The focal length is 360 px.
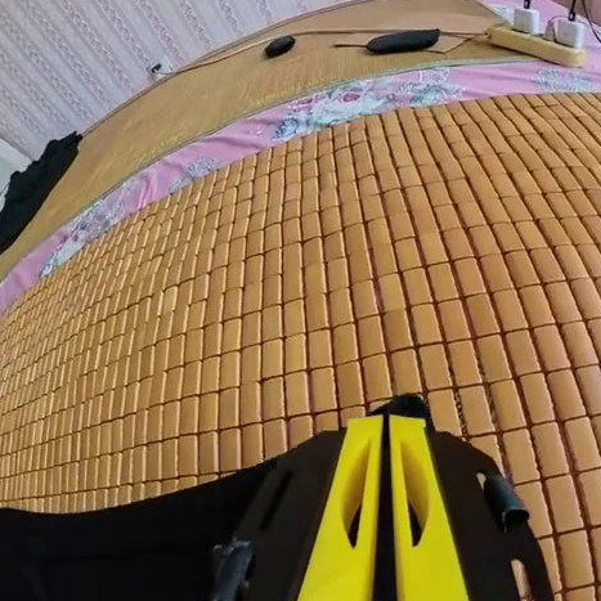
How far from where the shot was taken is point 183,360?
378 millimetres

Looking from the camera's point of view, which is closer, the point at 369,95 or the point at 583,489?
the point at 583,489

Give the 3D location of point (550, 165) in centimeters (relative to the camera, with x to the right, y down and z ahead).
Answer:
(25.5, -16.9, 33.5)

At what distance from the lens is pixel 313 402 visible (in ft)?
0.94

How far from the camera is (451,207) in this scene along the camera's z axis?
1.126ft

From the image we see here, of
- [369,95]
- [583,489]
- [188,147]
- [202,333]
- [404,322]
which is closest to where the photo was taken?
[583,489]

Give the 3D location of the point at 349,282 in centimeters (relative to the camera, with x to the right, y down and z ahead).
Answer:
(4.5, -1.7, 34.3)

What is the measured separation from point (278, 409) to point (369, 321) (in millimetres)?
107

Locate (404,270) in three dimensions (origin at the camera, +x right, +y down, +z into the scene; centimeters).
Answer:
(9.1, -2.9, 32.0)

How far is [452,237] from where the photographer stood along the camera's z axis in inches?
12.63

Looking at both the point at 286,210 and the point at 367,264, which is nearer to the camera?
the point at 367,264

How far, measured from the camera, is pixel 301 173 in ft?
1.59

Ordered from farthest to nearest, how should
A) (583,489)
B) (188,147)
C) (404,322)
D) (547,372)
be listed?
1. (188,147)
2. (404,322)
3. (547,372)
4. (583,489)

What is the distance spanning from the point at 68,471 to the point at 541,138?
70.1cm

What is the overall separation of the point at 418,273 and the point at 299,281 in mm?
117

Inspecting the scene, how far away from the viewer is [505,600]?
1.64 inches

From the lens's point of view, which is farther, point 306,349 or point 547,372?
point 306,349

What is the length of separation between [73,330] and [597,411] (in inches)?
26.02

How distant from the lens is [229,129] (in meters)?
0.67

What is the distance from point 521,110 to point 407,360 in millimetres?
399

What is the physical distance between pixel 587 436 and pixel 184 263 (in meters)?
0.47

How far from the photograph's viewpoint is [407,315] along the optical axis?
11.58 inches

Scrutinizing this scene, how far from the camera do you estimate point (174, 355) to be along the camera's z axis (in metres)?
0.39
